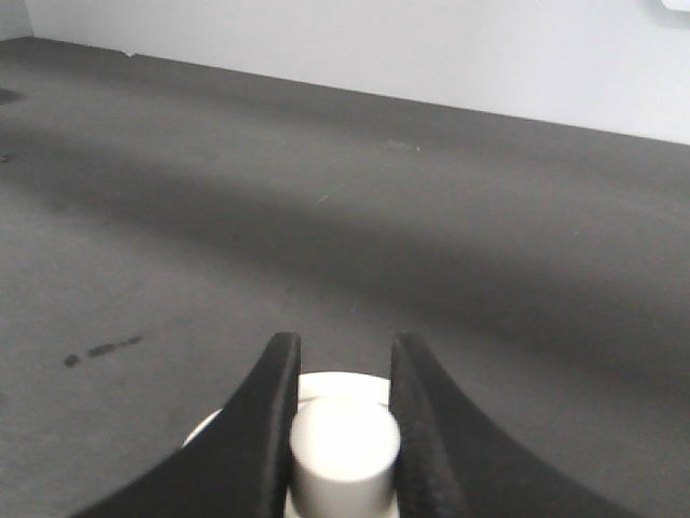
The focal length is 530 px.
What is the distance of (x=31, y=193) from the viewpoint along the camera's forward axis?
0.429m

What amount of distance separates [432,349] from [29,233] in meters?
0.289

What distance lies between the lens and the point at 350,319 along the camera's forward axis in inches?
12.03

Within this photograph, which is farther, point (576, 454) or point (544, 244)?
point (544, 244)

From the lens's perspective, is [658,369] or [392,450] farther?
[658,369]

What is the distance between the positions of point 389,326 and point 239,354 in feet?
0.276

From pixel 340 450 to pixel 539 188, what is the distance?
1.385 feet

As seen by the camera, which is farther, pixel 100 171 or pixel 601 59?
pixel 601 59

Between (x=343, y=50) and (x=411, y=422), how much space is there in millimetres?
670

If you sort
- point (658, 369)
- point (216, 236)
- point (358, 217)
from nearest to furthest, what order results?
point (658, 369) → point (216, 236) → point (358, 217)

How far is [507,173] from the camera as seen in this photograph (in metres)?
0.493

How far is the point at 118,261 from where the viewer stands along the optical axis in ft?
1.147

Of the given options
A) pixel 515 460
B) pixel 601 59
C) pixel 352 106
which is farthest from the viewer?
pixel 352 106

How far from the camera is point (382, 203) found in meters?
0.433

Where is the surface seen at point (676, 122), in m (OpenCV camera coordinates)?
(0.351, -0.127, 0.563)

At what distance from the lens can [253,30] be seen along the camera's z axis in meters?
0.745

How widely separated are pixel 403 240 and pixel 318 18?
1.402 ft

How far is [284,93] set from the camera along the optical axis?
70.1 cm

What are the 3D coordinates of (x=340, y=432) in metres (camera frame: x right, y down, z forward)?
(0.000, 0.033, 0.095)

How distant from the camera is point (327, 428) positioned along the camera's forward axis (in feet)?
0.311

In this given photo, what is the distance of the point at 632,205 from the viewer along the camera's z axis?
17.45 inches

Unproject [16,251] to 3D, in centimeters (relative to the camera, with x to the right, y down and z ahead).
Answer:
(-21.5, 0.6, 35.6)

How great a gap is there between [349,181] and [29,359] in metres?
0.280
